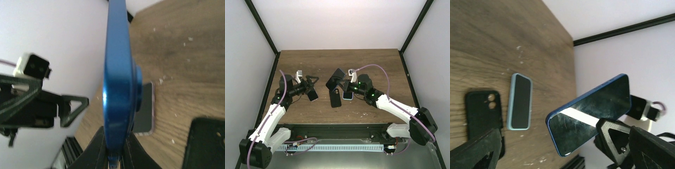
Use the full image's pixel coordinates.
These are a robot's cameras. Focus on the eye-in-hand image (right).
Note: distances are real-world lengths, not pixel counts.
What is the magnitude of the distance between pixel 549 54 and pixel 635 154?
1.799 ft

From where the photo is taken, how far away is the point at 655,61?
732mm

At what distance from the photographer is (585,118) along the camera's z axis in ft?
0.615

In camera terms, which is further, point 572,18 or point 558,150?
point 572,18

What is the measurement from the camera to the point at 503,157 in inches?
12.50

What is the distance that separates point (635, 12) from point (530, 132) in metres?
0.747

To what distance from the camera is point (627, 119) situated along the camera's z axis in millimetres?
273

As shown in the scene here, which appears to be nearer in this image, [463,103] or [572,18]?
[463,103]

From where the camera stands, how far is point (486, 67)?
31.0 cm

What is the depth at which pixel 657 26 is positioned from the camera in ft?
2.484

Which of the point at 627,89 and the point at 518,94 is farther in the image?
the point at 518,94

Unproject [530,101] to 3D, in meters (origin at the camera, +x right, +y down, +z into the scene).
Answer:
(-0.101, 0.047, 0.421)

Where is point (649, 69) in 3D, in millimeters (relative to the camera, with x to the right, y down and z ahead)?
(461, -86, 739)

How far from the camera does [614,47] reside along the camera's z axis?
84.0 centimetres

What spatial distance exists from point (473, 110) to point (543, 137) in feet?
0.865

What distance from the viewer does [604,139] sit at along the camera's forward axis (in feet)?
0.690

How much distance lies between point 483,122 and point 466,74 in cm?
10.1
